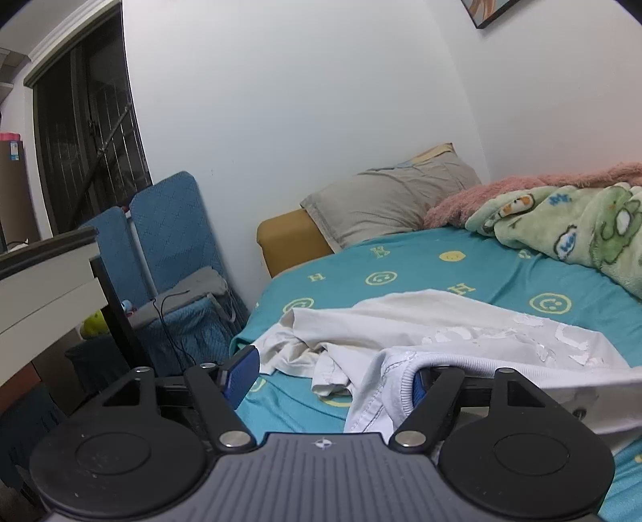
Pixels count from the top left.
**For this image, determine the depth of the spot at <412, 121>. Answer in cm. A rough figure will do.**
about 113 cm

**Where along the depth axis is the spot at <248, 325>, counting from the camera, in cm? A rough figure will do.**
about 71 cm

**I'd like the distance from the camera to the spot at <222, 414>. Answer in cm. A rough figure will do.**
about 7 cm

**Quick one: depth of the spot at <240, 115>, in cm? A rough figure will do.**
about 110 cm

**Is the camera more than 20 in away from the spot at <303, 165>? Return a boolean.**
true

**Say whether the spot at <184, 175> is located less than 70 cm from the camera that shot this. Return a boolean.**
false

